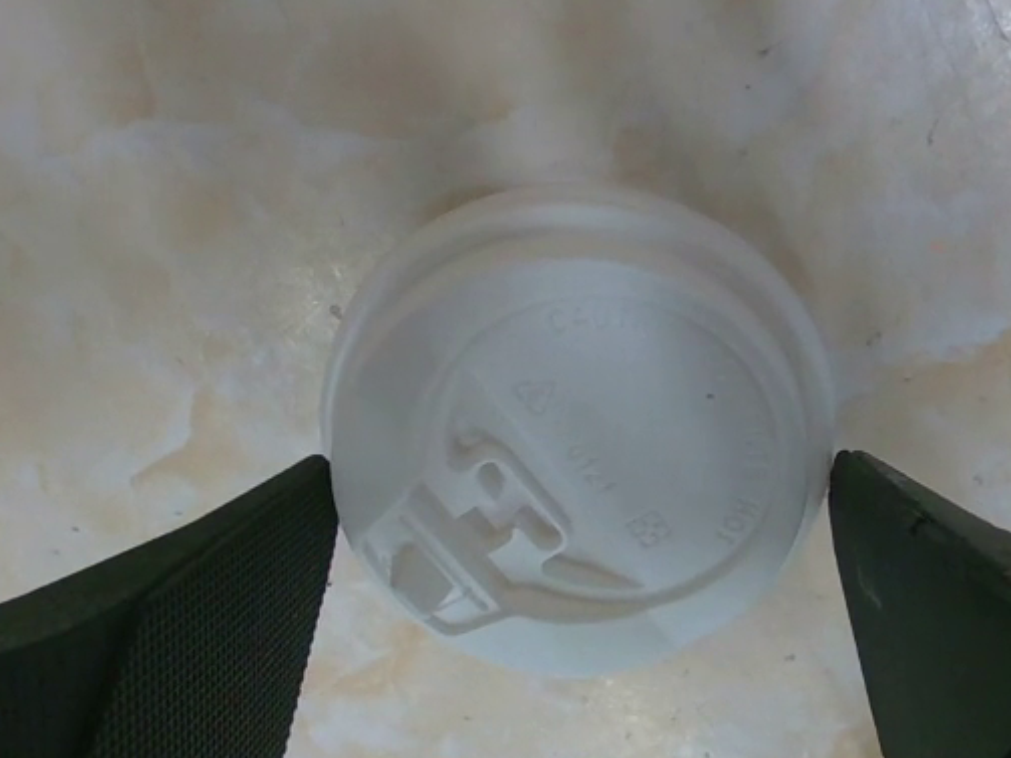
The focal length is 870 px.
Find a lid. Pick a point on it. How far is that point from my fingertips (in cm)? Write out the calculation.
Where the fingertips would meet: pixel (583, 475), depth ≈ 14.9 cm
Lid: pixel (577, 413), depth ≈ 12.5 cm
Forward = object depth - fingertip depth = 12.5 - 14.9 = -2.4 cm
Right of the fingertips ≈ -0.1 cm
Down from the fingertips ≈ -1.2 cm
Total distance = √(forward² + right² + down²) = √((-2.4)² + (-0.1)² + (-1.2)²) = 2.7 cm
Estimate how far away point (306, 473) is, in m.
0.135
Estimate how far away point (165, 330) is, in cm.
15.5
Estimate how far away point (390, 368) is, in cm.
12.9
